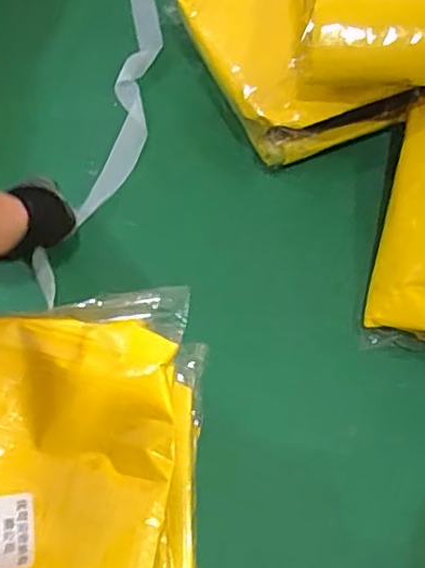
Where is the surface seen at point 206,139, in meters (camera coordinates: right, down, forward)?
(-0.008, -0.170, 0.719)

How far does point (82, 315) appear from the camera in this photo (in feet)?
1.284

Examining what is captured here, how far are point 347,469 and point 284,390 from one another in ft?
0.294

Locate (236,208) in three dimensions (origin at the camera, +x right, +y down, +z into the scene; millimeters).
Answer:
(26, -85, 692)

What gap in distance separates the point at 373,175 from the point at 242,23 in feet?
0.761

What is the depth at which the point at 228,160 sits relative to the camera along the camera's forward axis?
27.98 inches

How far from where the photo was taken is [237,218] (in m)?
0.689

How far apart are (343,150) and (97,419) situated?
460 mm

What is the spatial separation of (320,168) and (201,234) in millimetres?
153

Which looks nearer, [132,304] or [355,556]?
[132,304]

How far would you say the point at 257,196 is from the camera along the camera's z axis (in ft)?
2.281

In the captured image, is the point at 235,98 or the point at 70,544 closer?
the point at 70,544

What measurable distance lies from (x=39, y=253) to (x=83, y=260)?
0.170 ft

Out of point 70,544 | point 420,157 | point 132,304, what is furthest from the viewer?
point 420,157

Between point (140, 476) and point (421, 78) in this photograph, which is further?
point (421, 78)

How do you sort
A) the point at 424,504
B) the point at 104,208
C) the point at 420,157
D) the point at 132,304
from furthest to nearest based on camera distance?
the point at 104,208, the point at 420,157, the point at 424,504, the point at 132,304

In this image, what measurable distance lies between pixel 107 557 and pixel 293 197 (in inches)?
18.03

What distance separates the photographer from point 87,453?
35.2 cm

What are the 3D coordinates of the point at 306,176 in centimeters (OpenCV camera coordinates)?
(10.5, -12.1, 69.8)

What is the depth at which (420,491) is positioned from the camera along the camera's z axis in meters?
0.549

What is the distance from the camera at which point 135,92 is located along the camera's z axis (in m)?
0.718

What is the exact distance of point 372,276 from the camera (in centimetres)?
61.1

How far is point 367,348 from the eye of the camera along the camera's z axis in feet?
1.988
